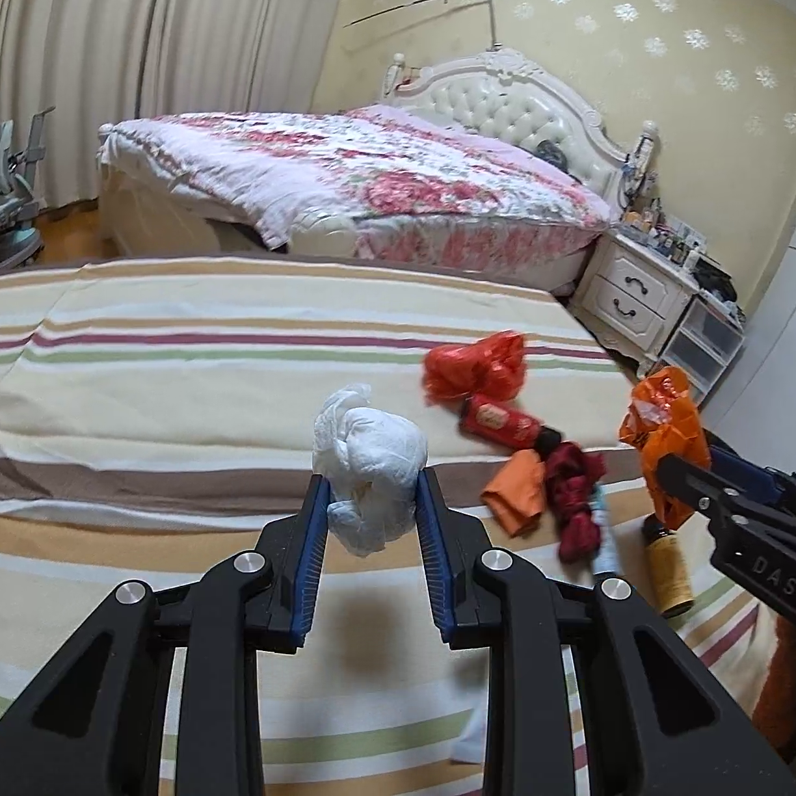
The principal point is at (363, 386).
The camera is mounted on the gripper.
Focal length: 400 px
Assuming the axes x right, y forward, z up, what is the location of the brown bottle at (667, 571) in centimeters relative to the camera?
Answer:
17.9, 17.3, -11.2
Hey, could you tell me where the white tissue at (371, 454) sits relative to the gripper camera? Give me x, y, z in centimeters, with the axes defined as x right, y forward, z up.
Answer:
0.0, 11.0, -1.8
